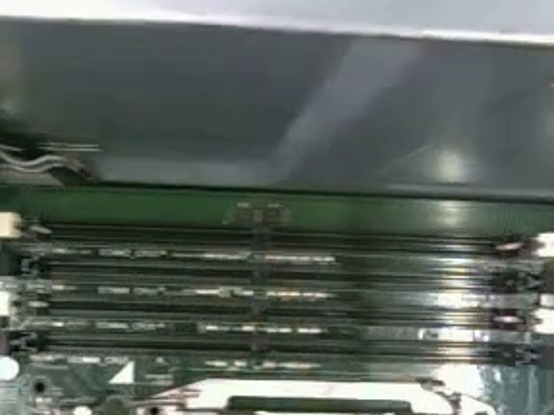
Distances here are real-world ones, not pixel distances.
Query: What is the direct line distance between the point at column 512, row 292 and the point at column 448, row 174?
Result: 4.8 cm.
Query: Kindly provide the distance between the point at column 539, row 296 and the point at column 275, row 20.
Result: 16.8 cm.
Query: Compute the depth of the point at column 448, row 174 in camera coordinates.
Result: 19.7 cm.
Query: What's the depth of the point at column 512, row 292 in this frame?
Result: 22.3 cm.
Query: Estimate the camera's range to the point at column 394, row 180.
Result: 20.3 cm.
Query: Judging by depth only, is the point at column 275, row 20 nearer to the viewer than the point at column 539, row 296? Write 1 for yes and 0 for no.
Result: 1
